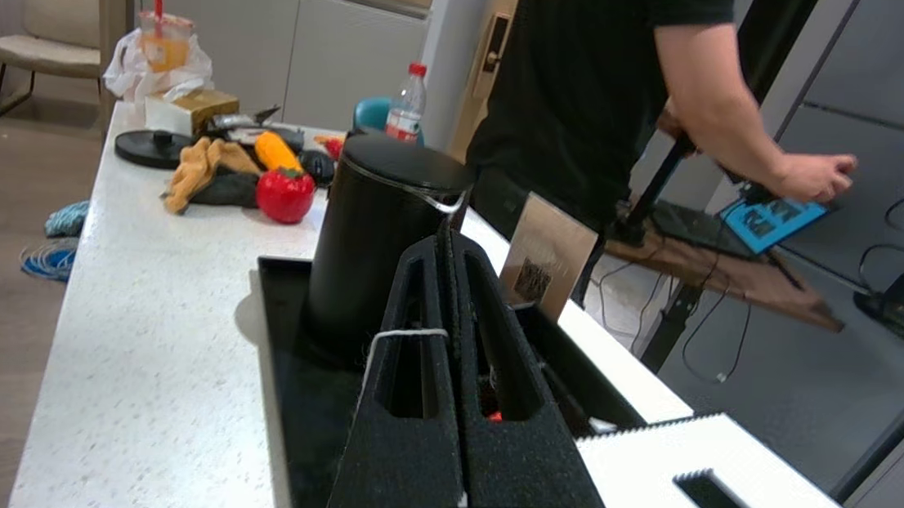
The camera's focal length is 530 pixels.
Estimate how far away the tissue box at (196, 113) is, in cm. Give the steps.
Actual size ~ 13.7 cm
Endpoints: (145, 113), (230, 113)
Size in the image = 230 - 145 = 85 px
Depth = focal length * actual size / size in the image = 530 * 13.7 / 85 = 85.4 cm
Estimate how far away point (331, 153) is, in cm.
100.4
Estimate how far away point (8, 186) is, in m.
2.328
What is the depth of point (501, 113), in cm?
100.9
